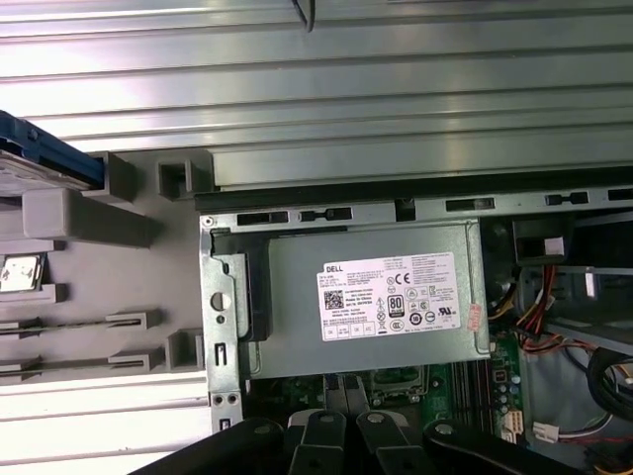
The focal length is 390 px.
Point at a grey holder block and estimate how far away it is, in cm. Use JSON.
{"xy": [55, 213], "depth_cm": 22.5}
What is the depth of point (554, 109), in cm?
38.8
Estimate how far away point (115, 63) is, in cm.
37.6
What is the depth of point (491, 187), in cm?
21.1
